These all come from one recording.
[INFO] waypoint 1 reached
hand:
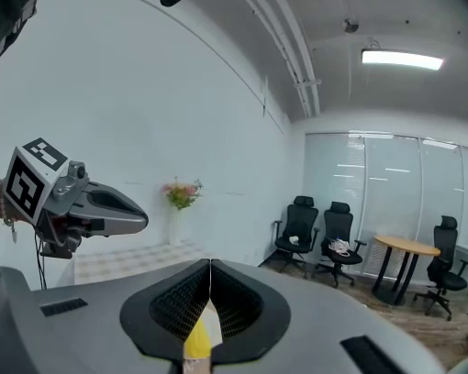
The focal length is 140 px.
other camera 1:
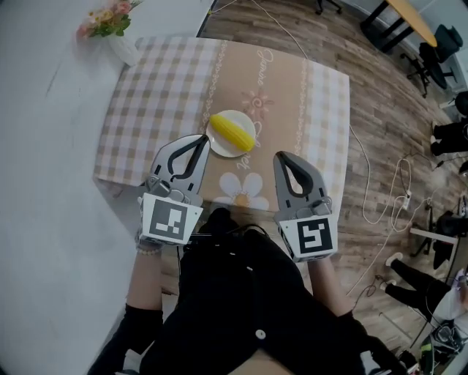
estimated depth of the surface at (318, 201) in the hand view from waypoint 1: 7 ft
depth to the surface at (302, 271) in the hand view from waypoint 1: 6 ft
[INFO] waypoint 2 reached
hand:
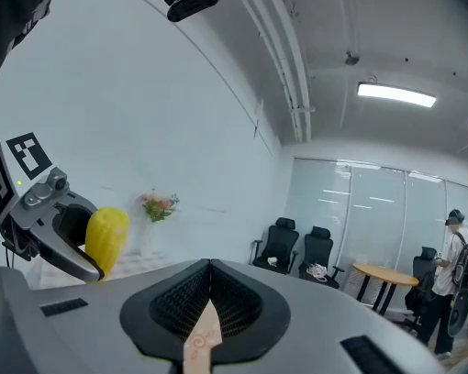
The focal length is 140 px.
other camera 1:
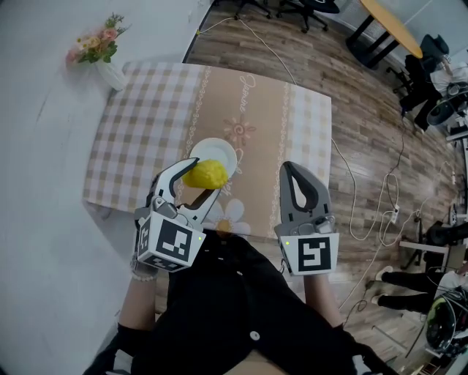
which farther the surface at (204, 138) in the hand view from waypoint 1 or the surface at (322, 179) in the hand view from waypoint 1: The surface at (322, 179) in the hand view from waypoint 1
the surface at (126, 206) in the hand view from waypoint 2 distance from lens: 2 ft
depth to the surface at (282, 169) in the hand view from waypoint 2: 9 ft
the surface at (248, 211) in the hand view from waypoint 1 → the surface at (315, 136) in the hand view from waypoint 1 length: 7 ft
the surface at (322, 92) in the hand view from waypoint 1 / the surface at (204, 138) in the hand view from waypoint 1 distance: 9 ft
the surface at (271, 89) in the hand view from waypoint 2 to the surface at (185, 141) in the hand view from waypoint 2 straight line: 7 ft
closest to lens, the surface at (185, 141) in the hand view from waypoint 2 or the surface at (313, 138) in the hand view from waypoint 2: The surface at (185, 141) in the hand view from waypoint 2
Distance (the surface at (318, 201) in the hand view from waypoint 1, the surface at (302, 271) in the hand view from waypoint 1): 4 ft
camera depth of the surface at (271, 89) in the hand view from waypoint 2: 7 ft
